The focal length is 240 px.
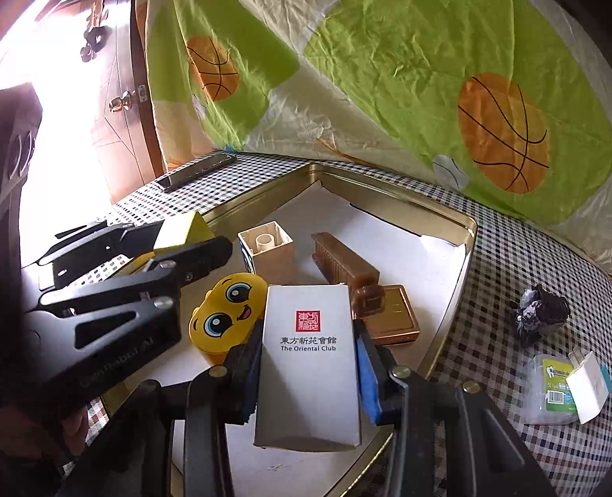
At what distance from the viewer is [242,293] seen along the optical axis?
0.142 metres

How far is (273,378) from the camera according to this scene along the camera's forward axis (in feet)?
0.274

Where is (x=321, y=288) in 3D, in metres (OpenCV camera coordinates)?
(0.007, 0.019, 0.114)

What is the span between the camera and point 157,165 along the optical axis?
59.0cm

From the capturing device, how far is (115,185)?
83.1 cm

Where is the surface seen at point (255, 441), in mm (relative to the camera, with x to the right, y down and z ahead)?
(-19, 70, 66)

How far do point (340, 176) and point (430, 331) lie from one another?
19.3 cm

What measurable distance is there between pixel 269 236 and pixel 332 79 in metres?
0.289

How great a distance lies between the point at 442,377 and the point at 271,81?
0.462 metres

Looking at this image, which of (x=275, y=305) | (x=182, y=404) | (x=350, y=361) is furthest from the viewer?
(x=275, y=305)

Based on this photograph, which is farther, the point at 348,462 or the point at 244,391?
the point at 348,462

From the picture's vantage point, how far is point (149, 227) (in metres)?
0.127

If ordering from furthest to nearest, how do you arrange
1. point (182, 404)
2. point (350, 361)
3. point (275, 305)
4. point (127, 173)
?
point (127, 173) → point (275, 305) → point (350, 361) → point (182, 404)

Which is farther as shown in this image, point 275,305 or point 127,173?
point 127,173

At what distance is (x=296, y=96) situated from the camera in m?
0.350

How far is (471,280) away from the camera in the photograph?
0.192 metres

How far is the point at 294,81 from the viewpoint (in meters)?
0.334

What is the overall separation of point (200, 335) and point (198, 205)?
0.785 feet

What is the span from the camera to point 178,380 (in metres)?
0.123

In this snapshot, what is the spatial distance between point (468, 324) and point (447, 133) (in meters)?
0.247

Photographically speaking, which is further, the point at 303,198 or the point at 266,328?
the point at 303,198

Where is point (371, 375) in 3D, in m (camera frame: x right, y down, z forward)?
(0.023, 0.044, 0.073)

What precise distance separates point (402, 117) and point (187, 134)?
0.512 m
